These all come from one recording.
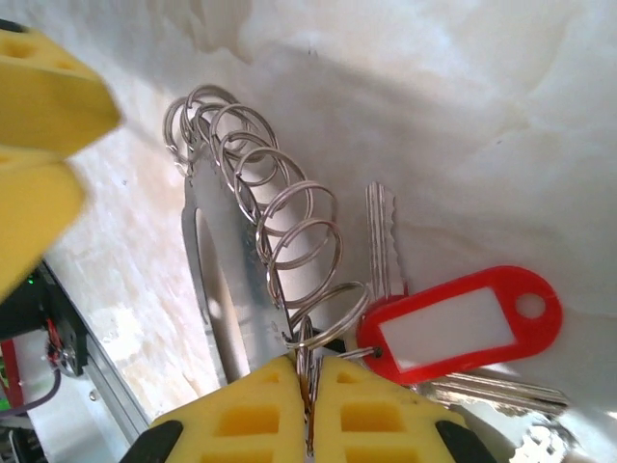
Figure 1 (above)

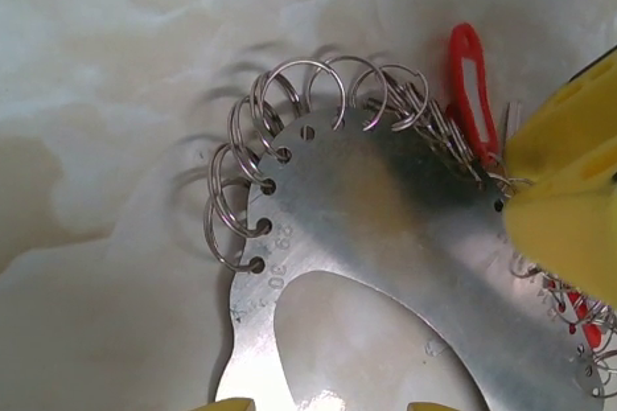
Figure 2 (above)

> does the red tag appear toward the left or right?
Right
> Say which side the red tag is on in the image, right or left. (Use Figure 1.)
Right
